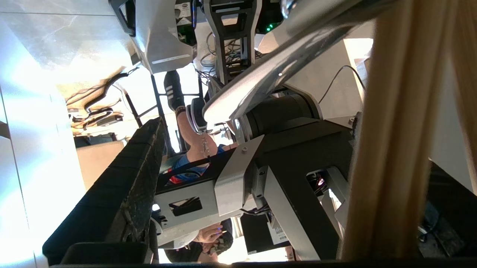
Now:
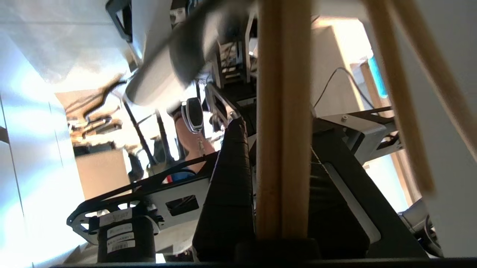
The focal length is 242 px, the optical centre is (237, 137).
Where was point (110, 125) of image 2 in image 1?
[111, 117]
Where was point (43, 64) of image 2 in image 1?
[44, 55]
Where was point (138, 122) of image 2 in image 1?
[139, 114]
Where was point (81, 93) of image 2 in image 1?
[82, 85]
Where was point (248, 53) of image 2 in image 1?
[253, 49]
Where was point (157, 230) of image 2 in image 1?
[159, 230]
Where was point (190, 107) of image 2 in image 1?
[195, 108]
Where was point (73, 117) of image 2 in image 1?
[74, 108]
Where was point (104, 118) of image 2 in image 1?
[105, 110]
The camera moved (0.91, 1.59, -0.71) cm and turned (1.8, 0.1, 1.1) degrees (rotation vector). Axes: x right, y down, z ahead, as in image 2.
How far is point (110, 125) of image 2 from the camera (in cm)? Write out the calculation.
Same point in image 1: (111, 117)
Lens distortion: small
Corrected for the turn = (111, 117) rotated by (-1.8, -0.1, -1.1) degrees = (110, 127)
Parallax in y = 127 - 125 = 2 px, too small to triangulate
Depth ~ 204.1 cm
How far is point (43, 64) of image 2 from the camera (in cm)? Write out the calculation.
Same point in image 1: (44, 55)
Lens distortion: small
Corrected for the turn = (44, 55) rotated by (-1.8, -0.1, -1.1) degrees = (44, 67)
Parallax in y = 67 - 64 = 3 px, too small to triangulate
Depth ~ 101.2 cm
